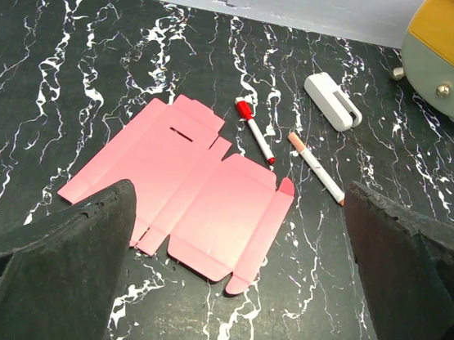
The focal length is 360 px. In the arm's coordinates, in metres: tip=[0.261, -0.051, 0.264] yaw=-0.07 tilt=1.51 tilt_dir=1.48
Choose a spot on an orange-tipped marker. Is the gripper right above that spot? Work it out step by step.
Orange-tipped marker: at (334, 189)
Going straight down, the gripper lands at: (175, 310)
Gap right in the image ≈ 0.189 m
Gap up in the image ≈ 0.158 m
Image right, in the arm's axes = (cos(yaw), sin(yaw)) = (cos(-0.07), sin(-0.07)) = (0.998, -0.070)
Image up, in the arm's axes = (-sin(yaw), cos(yaw)) = (0.070, 0.998)
Move = gap right × image right + gap up × image up = 0.189 × (0.998, -0.070) + 0.158 × (0.070, 0.998) = (0.200, 0.144) m
Target = tip + move = (0.261, -0.051) + (0.200, 0.144) = (0.461, 0.093) m
Distance to move = √(0.200² + 0.144²) = 0.246 m
Lined up (within 0.02 m)? 0.246 ≥ 0.02, so no
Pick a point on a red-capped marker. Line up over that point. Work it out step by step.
Red-capped marker: at (242, 106)
Going straight down, the gripper lands at: (175, 310)
Gap right in the image ≈ 0.062 m
Gap up in the image ≈ 0.271 m
Image right, in the arm's axes = (cos(yaw), sin(yaw)) = (cos(-0.07), sin(-0.07)) = (0.998, -0.070)
Image up, in the arm's axes = (-sin(yaw), cos(yaw)) = (0.070, 0.998)
Move = gap right × image right + gap up × image up = 0.062 × (0.998, -0.070) + 0.271 × (0.070, 0.998) = (0.081, 0.266) m
Target = tip + move = (0.261, -0.051) + (0.081, 0.266) = (0.342, 0.215) m
Distance to move = √(0.081² + 0.266²) = 0.278 m
Lined up already (within 0.02 m)? 0.278 ≥ 0.02, so no
